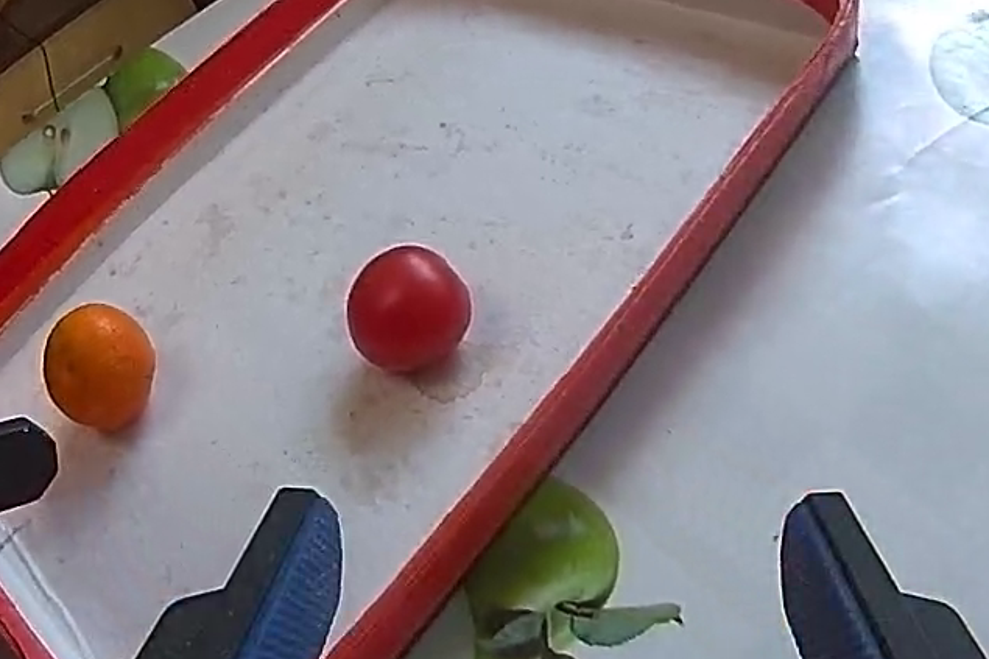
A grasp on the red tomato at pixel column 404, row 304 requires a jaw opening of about 1.3 inches.
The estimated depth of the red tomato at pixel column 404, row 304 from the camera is 9.5 inches.
